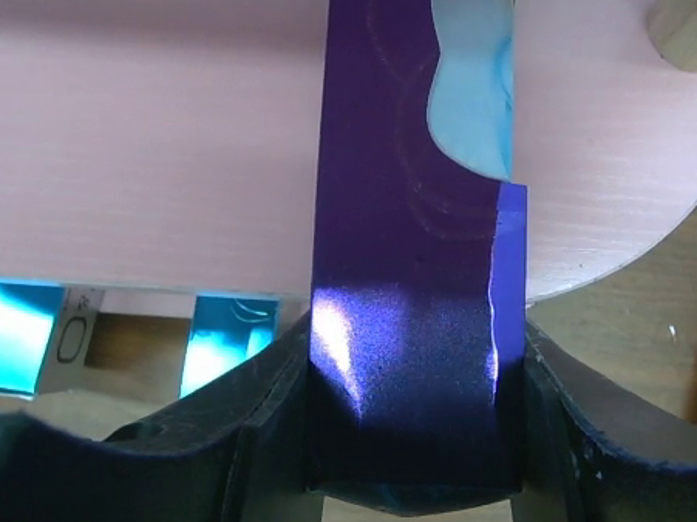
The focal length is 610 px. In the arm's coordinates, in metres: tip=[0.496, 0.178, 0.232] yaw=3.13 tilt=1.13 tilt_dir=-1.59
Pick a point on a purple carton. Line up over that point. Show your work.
Purple carton: at (414, 383)
Going straight down, the gripper lands at: (416, 315)
Gap right in the picture ≈ -0.001 m
Gap up in the picture ≈ -0.017 m
Picture right, in the arm's axes = (cos(yaw), sin(yaw)) = (cos(3.13), sin(3.13)) = (-1.000, 0.012)
Picture up, in the arm's axes = (-sin(yaw), cos(yaw)) = (-0.012, -1.000)
Move = gap right * picture right + gap up * picture up = -0.001 * (-1.000, 0.012) + (-0.017) * (-0.012, -1.000) = (0.001, 0.017) m
Target = tip + move = (0.496, 0.178) + (0.001, 0.017) = (0.497, 0.195) m
Distance to move = sqrt(0.001^2 + 0.017^2) = 0.017 m
Lined up before the move (within 0.02 m)? 0.017 < 0.02, so yes
